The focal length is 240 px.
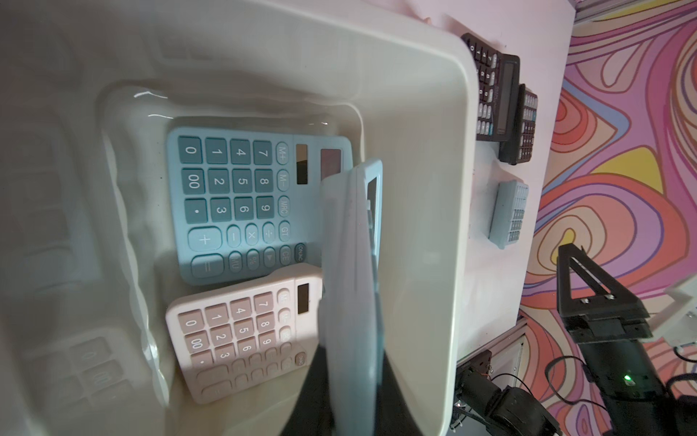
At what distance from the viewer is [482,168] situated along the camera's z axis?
1.417 ft

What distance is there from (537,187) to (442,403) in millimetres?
566

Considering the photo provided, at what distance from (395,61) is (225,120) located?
0.145m

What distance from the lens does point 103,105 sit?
0.163 metres

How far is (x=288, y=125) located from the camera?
231 mm

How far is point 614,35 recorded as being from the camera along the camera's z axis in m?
0.538

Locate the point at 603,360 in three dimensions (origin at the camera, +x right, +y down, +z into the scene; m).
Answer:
(0.291, 0.158, 0.279)

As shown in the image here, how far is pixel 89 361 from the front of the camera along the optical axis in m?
0.179

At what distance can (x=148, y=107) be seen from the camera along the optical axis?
0.577 ft

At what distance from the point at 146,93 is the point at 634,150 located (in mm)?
822

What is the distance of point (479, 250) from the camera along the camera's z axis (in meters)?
0.474

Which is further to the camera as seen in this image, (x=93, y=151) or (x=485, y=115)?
(x=485, y=115)

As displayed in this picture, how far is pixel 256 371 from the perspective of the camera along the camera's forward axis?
8.64 inches

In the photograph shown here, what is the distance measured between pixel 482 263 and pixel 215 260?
479 millimetres

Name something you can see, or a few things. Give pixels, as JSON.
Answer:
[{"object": "held blue calculator", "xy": [350, 301]}]

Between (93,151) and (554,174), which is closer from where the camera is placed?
(93,151)

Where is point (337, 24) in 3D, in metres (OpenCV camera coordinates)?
(-0.005, -0.078, 0.107)

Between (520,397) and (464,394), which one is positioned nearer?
(520,397)
